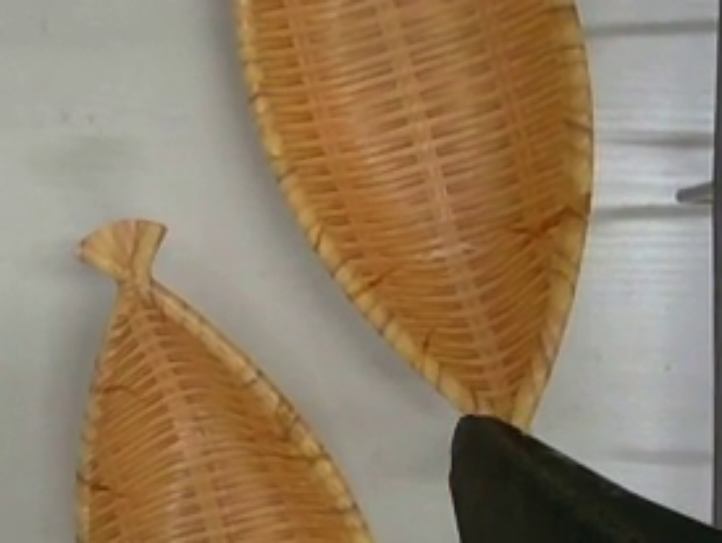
> At which pixel can you see a leaf-shaped plate, and how far away, in centimeters?
408,51, 36.6 cm
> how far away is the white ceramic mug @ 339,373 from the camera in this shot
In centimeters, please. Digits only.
Not in this picture.
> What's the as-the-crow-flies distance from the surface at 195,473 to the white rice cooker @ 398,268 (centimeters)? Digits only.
No white rice cooker in this image.
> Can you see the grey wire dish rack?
No.
